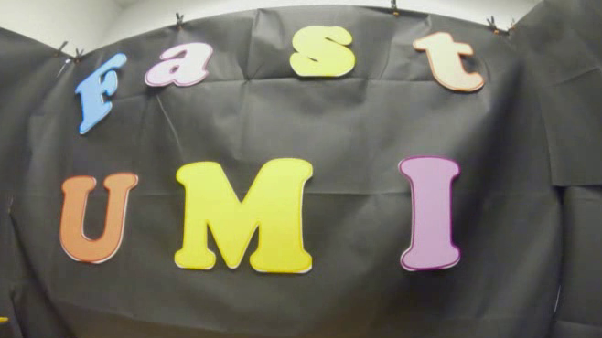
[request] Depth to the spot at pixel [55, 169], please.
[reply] About 760 mm from the camera.
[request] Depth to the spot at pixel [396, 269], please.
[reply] About 621 mm from the camera.
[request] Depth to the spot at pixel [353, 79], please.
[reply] About 843 mm from the camera.
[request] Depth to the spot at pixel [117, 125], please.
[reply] About 804 mm from the camera.
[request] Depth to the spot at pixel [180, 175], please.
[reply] About 736 mm from the camera.
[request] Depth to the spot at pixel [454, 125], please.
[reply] About 754 mm from the camera.
